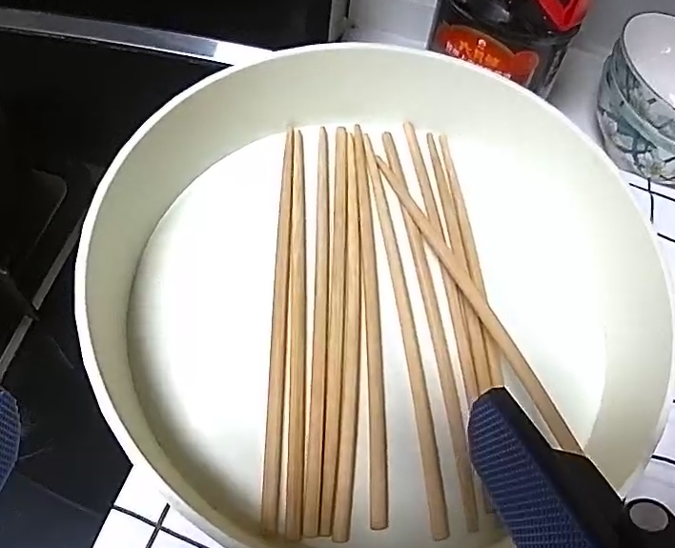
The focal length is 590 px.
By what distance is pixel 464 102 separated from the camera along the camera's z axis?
344 mm

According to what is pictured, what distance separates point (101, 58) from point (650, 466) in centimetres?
48.6

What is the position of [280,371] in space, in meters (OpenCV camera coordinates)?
(-0.027, 0.047, 0.278)

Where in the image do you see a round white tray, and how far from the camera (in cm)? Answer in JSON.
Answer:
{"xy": [111, 202], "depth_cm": 25.8}

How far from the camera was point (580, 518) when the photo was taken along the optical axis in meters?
0.077

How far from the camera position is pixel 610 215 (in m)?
0.308

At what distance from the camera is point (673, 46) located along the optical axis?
0.369 metres

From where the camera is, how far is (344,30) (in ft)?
1.506

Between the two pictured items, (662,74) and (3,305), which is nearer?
(3,305)

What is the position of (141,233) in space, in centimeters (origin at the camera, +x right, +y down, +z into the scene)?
(-10.3, -2.1, 29.7)

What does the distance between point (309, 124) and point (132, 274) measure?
145mm

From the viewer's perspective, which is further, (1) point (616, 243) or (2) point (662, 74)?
(2) point (662, 74)

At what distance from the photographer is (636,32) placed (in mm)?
362

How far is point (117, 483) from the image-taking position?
25.9cm

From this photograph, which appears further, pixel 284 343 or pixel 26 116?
pixel 26 116

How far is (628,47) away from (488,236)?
0.585ft

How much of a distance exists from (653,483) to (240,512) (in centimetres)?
23.6

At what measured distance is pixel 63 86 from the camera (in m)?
0.396
